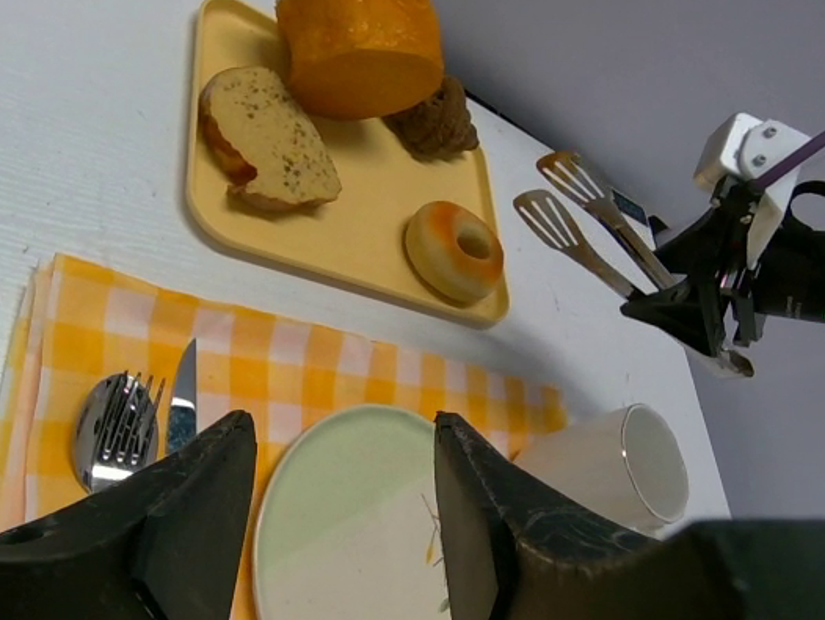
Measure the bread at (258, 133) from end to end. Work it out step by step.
Actual size ≈ 10.9 cm
Edges: (225, 69), (297, 208)
Size in pixels = √((297 − 225)² + (208 − 69)²) = 157 px
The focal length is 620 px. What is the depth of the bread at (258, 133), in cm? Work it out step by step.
Distance from the camera = focal length × actual size ÷ size in pixels = 620 × 10.9 ÷ 157 = 43.0 cm
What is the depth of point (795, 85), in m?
0.676
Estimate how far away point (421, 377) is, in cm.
46.0
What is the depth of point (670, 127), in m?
0.740
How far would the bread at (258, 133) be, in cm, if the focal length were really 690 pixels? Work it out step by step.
Distance from the camera = focal length × actual size ÷ size in pixels = 690 × 10.9 ÷ 157 = 47.9 cm
